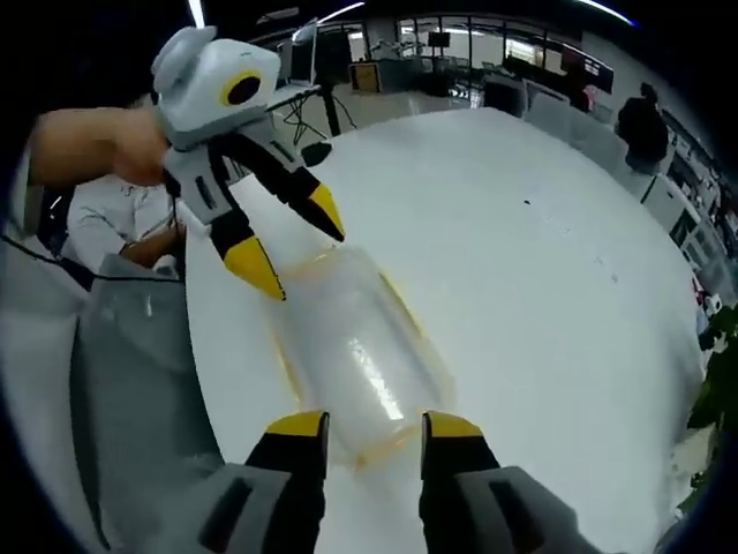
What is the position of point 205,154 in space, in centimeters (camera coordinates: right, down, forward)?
(-10.8, -9.1, 11.4)

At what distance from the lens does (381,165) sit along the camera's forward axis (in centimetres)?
44.1

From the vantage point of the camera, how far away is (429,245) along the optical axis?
31.6 cm

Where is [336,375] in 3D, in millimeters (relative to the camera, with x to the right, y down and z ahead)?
(-35, 85, 239)

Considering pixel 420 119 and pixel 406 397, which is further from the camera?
pixel 420 119

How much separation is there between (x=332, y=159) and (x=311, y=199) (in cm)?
38.2

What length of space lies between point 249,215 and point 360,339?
1.089ft

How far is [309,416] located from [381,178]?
16.46 inches

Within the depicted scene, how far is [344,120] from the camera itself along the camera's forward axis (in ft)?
7.932

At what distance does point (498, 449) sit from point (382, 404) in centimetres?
12.9

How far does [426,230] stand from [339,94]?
191.07 inches

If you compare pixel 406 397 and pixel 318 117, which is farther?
pixel 318 117

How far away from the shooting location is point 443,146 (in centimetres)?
47.8

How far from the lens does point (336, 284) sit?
29.8cm

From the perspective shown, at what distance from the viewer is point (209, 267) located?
0.349 meters

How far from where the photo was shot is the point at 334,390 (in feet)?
0.757

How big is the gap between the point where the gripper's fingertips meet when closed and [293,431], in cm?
6.3

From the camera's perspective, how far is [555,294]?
0.836ft

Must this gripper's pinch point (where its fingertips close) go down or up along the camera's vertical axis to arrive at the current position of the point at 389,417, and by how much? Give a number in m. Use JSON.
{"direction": "down", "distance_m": 0.064}

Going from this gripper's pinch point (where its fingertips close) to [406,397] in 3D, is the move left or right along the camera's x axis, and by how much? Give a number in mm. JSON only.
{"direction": "right", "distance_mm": 24}

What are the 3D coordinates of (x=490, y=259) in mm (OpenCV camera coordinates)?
(161, -45, 294)

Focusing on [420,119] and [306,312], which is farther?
[420,119]

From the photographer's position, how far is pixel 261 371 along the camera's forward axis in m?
0.248

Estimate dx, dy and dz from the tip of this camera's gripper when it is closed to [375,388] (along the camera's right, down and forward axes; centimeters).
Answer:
(-0.6, 3.9, 10.1)

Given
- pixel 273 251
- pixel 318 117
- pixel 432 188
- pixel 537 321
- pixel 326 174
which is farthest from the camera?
pixel 318 117

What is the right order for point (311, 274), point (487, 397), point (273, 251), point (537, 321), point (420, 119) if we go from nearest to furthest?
point (487, 397) < point (537, 321) < point (311, 274) < point (273, 251) < point (420, 119)

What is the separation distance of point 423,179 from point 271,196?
0.971 ft
